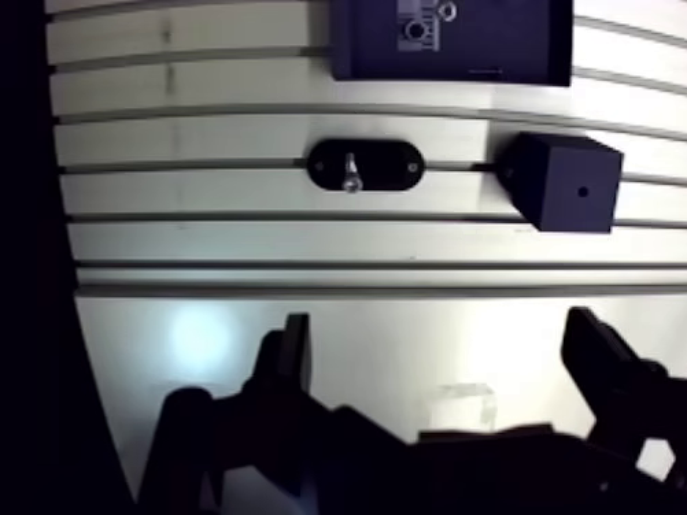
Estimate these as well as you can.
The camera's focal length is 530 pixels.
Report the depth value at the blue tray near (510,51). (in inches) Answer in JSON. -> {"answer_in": 16.7}
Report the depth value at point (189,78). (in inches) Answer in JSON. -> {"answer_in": 17.0}
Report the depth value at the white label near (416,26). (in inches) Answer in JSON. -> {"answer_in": 16.2}
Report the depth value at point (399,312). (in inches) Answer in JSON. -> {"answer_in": 20.5}
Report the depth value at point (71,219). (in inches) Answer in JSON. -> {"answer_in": 19.0}
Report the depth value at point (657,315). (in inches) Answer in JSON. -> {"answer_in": 21.3}
